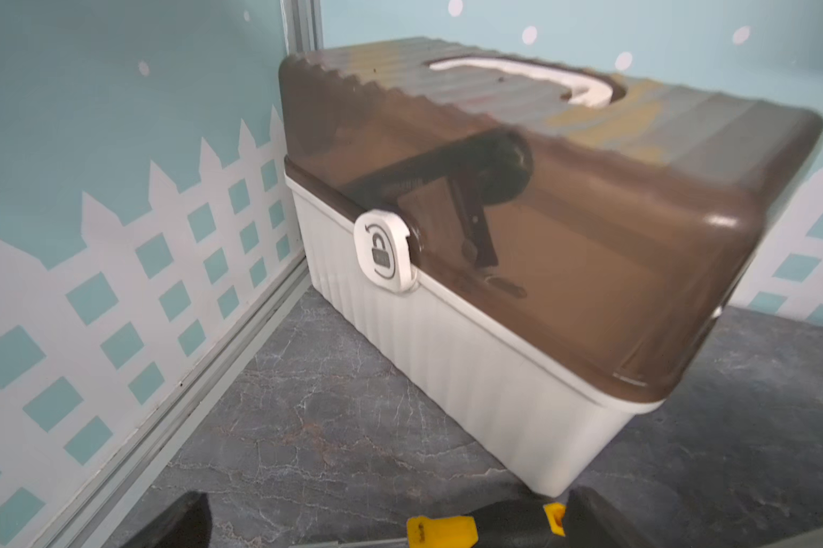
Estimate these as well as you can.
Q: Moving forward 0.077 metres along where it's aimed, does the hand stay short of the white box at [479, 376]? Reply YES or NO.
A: YES.
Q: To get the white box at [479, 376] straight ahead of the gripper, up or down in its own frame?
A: Down.
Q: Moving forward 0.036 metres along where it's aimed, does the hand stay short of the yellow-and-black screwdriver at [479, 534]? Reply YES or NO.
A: YES.
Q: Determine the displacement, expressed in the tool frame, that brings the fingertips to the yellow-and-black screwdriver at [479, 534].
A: Right by 5.7 centimetres / down by 12.8 centimetres / forward by 7.7 centimetres.
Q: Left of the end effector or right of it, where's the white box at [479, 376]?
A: Right.
